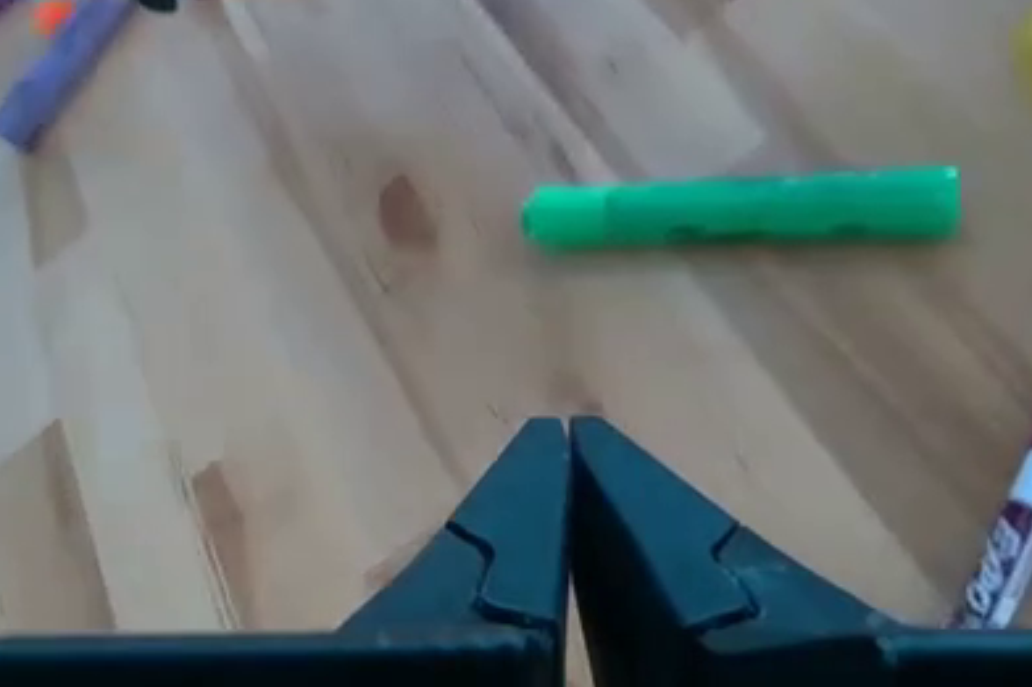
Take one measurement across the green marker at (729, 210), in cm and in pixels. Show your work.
Actual span ~ 12.0 cm
Endpoints: (522, 220), (958, 201)
Span in pixels = sqrt((958 - 522)**2 + (220 - 201)**2) = 436 px
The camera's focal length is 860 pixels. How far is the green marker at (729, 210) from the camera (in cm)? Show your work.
Depth = focal length * actual span / span in pixels = 860 * 12.0 / 436 = 23.7 cm
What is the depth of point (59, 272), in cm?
35.3
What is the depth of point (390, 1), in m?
0.337
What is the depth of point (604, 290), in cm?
26.2
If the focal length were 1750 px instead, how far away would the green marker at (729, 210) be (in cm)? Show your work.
Depth = focal length * actual span / span in pixels = 1750 * 12.0 / 436 = 48.2 cm
